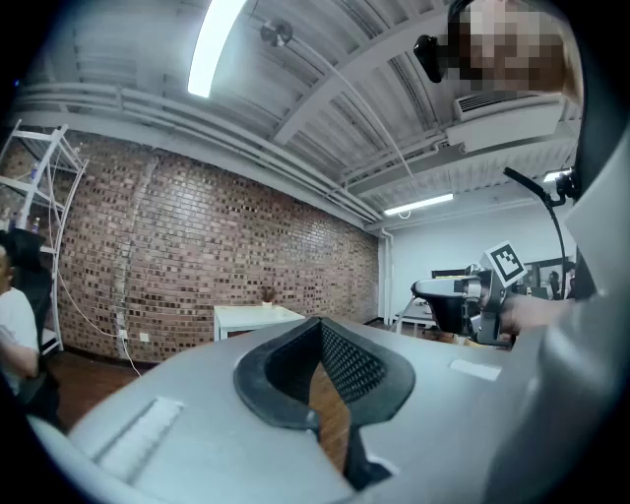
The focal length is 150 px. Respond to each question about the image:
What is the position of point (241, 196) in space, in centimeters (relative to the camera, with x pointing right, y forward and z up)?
(-91.6, 167.7, 66.6)

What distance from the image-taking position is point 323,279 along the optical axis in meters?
2.44

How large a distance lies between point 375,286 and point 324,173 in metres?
2.98

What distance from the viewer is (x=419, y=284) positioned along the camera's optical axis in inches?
8.08

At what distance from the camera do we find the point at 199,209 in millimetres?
1339

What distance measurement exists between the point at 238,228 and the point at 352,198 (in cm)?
187.0

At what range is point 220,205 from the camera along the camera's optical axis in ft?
4.91

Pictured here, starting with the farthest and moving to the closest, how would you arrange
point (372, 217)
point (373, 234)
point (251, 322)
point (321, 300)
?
1. point (373, 234)
2. point (372, 217)
3. point (321, 300)
4. point (251, 322)

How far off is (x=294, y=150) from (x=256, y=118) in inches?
27.42

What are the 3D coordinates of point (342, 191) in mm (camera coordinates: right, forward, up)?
(425, 2248, 931)

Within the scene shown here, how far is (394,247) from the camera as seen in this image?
3458mm

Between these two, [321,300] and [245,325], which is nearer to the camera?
[245,325]

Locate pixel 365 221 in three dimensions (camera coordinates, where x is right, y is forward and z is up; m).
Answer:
(1.275, 3.614, 0.708)

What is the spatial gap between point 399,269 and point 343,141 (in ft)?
9.76

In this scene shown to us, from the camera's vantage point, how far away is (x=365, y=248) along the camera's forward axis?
3496 millimetres

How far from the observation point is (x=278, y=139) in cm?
145.4

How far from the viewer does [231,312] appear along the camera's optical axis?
126.7cm

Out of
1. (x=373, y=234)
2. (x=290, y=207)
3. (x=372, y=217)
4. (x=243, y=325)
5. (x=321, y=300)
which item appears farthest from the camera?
(x=373, y=234)

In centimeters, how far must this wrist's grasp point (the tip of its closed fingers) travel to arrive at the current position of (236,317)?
139.0

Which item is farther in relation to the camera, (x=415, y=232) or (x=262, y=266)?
(x=415, y=232)

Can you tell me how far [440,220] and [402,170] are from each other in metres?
1.49

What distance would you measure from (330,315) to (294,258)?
47.76 inches

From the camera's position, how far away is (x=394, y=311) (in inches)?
123.37

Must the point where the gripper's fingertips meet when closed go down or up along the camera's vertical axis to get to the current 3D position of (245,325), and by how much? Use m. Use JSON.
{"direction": "down", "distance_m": 0.547}

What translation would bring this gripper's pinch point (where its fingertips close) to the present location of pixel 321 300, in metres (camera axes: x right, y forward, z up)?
(0.091, 2.251, -0.786)

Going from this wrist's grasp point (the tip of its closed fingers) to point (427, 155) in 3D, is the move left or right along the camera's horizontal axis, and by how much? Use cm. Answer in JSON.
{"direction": "right", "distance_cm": 145.4}

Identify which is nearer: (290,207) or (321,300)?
(290,207)
